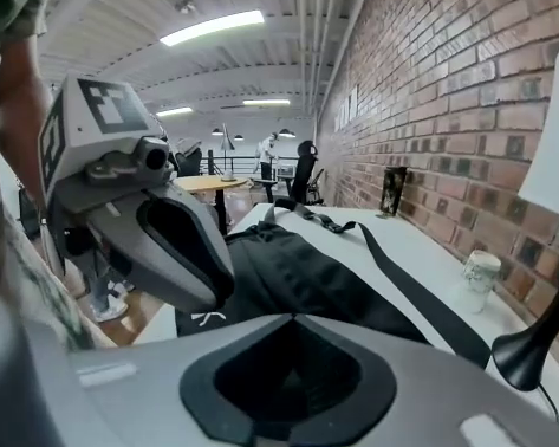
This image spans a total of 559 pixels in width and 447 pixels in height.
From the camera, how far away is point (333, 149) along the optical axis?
2.415 meters

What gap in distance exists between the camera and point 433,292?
235 mm

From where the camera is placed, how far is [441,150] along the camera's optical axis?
0.390 m

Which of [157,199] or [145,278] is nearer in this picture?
[145,278]

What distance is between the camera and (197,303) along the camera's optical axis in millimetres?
102

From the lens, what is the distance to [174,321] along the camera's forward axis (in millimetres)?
206

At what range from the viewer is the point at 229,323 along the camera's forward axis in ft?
0.589

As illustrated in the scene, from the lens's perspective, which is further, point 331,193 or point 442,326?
point 331,193

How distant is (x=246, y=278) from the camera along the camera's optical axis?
0.749 ft

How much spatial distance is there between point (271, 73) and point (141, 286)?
14.577 ft

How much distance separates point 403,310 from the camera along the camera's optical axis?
21.2cm

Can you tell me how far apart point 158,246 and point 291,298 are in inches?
5.47

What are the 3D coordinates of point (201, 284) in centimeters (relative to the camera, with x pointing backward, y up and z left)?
(-10.7, -3.8, 5.0)

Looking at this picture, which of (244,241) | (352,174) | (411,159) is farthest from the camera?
(352,174)

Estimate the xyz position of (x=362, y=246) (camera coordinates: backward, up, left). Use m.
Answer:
(-0.399, -0.055, -0.198)

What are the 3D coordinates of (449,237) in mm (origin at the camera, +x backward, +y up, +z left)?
(-360, -35, -457)

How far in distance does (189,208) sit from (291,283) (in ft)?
0.438

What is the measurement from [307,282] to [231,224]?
2.462 m

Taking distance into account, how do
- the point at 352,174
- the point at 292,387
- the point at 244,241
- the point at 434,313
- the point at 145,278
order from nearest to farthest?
the point at 145,278 < the point at 292,387 < the point at 434,313 < the point at 244,241 < the point at 352,174

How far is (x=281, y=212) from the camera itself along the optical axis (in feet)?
2.112

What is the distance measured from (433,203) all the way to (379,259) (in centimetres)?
32.2

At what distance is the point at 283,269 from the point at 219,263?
4.34 inches

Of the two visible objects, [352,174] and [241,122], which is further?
[241,122]
